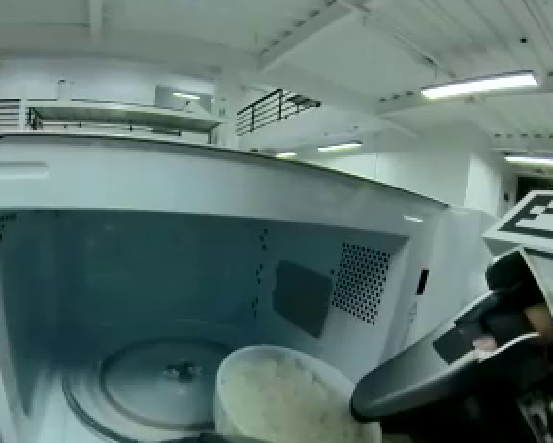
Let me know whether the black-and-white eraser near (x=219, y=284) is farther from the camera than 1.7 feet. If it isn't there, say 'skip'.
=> skip
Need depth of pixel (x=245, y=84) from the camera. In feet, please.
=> 12.0
